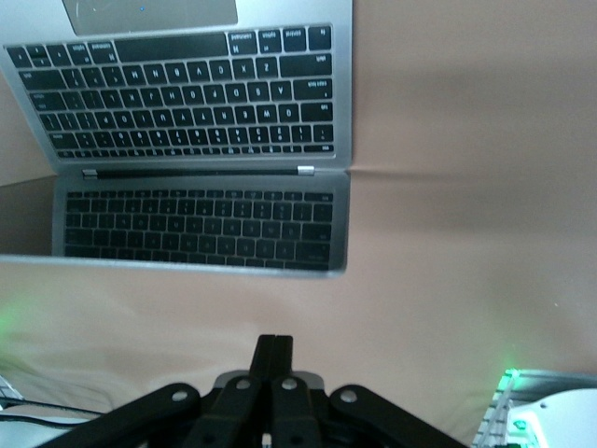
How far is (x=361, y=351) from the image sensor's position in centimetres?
48.1

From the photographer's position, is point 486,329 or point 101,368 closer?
point 486,329

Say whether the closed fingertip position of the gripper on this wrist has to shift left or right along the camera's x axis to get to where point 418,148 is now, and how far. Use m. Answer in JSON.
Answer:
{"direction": "right", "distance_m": 0.114}

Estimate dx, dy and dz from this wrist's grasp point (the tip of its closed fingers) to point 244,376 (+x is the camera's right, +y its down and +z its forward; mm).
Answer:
(-8, -9, -44)

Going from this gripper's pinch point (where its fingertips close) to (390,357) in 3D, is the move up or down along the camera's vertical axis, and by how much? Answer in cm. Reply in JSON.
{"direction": "down", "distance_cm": 11.6}

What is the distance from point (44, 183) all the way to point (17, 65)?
119mm

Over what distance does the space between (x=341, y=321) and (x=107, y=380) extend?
436mm

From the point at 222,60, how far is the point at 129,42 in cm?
7.6

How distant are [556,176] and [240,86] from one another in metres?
0.286

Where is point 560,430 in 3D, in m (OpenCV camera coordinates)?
(0.324, 0.257, 0.448)

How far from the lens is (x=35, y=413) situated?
2.296 ft

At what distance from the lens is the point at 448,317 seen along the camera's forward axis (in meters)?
0.427

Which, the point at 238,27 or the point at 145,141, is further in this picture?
the point at 145,141

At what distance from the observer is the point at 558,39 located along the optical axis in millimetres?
260

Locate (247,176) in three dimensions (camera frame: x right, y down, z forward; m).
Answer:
(-0.051, -0.047, 0.346)

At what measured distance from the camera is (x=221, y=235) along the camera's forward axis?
364 mm

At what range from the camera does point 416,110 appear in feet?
0.980

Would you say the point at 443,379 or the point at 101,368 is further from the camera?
the point at 101,368

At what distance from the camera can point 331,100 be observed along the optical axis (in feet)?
0.971

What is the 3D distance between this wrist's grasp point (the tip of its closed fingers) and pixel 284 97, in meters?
0.213

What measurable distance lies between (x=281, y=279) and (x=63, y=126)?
269 millimetres

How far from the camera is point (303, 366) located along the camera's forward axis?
1.689 ft

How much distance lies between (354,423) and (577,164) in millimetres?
324

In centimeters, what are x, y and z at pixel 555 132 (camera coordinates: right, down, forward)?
(21.0, -7.7, 29.5)

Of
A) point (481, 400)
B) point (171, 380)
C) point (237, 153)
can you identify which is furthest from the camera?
point (171, 380)

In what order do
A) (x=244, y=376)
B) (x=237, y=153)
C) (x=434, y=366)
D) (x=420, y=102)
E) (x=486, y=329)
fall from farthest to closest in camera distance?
(x=434, y=366)
(x=486, y=329)
(x=237, y=153)
(x=420, y=102)
(x=244, y=376)

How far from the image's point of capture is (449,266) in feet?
1.262
